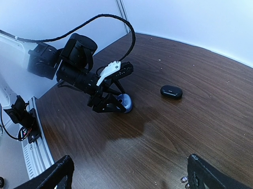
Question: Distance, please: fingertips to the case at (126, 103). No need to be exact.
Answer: 12 in.

